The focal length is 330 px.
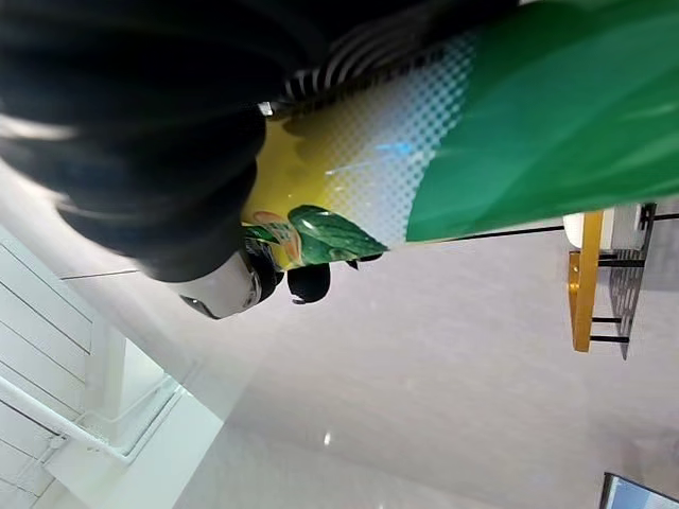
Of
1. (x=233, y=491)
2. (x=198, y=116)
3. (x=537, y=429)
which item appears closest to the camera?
(x=198, y=116)

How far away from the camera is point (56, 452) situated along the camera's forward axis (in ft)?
6.365

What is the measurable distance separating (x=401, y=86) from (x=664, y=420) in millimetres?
902

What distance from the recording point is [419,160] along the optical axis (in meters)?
0.100

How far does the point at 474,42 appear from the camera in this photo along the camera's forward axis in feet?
0.224

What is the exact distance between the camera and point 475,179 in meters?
0.096

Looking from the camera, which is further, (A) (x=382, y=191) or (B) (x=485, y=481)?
(B) (x=485, y=481)

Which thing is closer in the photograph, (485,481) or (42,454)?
(485,481)

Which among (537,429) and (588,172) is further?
(537,429)

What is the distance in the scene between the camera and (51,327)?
1.904 m

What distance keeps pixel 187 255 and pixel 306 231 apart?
37mm

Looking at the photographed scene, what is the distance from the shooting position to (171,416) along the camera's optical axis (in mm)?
1753

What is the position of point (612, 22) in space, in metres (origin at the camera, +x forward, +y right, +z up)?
(0.059, 0.052, 0.045)

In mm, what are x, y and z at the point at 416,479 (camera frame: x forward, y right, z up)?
(1194, 328, -743)

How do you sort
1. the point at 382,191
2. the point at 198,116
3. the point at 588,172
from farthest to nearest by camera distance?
the point at 382,191 → the point at 588,172 → the point at 198,116

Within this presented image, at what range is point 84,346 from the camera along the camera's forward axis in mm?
2076

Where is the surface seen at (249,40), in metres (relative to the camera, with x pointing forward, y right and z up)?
(0.063, -0.014, 0.043)

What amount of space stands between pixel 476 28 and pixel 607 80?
0.121 ft

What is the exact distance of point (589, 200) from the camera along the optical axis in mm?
93

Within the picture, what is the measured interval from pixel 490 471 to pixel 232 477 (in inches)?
40.87

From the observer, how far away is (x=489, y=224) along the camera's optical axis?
0.106 m

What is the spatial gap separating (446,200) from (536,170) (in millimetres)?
24
